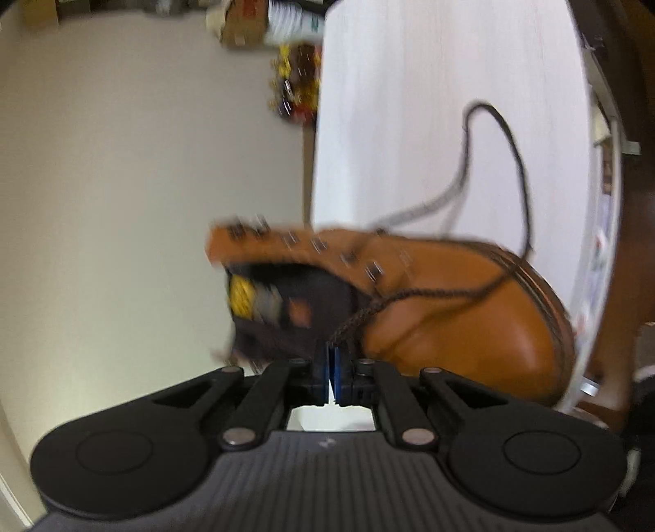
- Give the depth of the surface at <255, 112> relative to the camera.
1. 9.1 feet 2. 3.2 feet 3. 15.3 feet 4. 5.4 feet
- 4. 5.4 feet
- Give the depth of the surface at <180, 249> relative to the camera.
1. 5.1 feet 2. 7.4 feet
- 1. 5.1 feet
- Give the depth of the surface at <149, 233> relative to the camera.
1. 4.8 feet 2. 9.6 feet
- 1. 4.8 feet
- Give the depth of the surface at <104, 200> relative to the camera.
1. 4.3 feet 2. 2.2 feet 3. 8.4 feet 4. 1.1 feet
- 1. 4.3 feet
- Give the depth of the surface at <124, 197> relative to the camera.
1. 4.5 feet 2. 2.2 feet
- 1. 4.5 feet
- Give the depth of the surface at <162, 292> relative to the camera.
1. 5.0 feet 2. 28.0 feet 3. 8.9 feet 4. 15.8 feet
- 1. 5.0 feet
